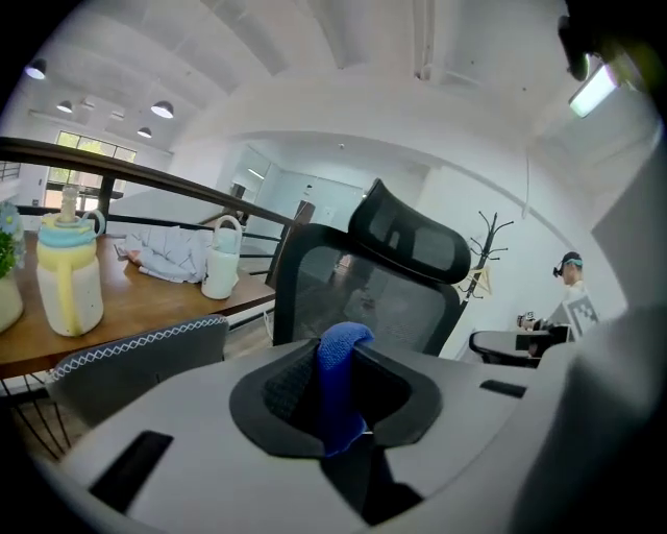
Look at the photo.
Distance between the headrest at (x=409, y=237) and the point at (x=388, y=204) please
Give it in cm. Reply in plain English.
Around 9.6 centimetres, point to point.
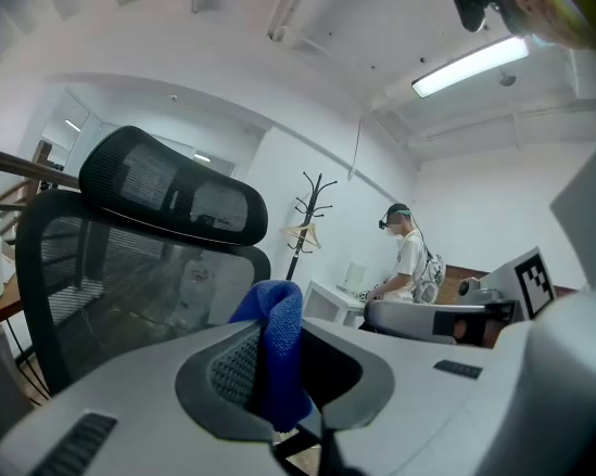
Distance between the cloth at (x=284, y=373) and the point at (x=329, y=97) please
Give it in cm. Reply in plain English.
Around 245.2 centimetres, point to point.
